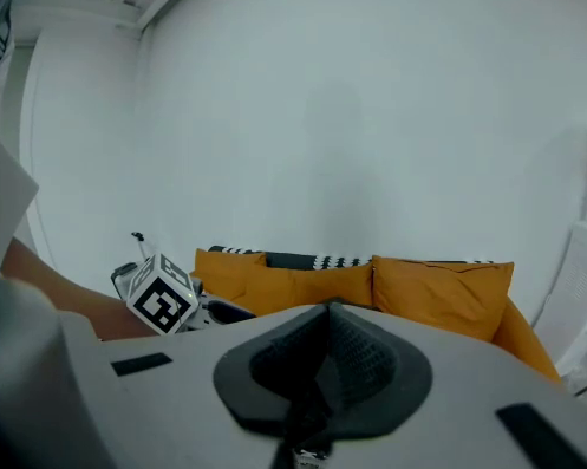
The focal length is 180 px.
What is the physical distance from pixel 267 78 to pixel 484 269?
1271 mm

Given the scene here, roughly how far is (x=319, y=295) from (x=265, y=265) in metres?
0.371

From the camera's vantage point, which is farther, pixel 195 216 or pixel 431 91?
pixel 195 216

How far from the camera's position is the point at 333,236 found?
82.9 centimetres

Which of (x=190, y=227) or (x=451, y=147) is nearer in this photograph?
(x=451, y=147)

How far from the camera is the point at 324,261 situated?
852 mm

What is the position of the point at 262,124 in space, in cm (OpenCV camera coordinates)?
(-16.9, -53.9, 80.0)

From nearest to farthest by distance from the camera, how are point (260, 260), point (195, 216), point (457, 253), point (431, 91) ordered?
point (431, 91) < point (457, 253) < point (260, 260) < point (195, 216)

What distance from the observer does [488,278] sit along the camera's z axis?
406mm

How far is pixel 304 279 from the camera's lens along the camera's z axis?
2.395ft

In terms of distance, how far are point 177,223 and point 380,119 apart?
1633mm

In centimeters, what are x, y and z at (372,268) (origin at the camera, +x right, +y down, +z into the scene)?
(30.1, 13.8, 64.6)

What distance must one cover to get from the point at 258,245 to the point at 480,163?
117.5cm

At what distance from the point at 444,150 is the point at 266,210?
2.892ft

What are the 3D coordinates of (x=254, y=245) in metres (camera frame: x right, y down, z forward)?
(-0.234, 0.065, 1.085)

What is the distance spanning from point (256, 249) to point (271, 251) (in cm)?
10.6

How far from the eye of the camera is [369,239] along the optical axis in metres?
0.754

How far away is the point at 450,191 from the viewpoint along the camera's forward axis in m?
0.530

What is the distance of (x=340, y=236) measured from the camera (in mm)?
813

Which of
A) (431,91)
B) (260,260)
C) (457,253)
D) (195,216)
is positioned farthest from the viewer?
(195,216)

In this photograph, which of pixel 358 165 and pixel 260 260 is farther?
pixel 260 260

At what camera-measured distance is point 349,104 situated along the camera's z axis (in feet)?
1.954

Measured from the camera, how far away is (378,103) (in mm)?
543
